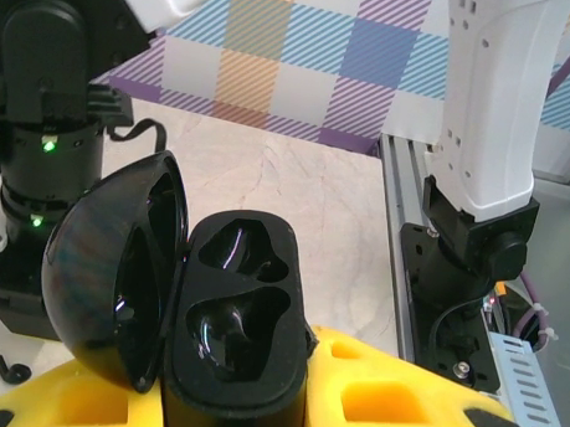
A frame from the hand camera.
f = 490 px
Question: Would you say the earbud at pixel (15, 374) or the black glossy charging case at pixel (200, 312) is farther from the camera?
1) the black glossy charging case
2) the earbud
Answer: 2

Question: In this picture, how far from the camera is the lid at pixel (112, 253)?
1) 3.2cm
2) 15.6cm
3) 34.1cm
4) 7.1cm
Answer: 4

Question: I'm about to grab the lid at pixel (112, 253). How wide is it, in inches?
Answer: 0.8in

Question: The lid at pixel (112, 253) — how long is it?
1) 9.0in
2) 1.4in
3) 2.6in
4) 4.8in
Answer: 2

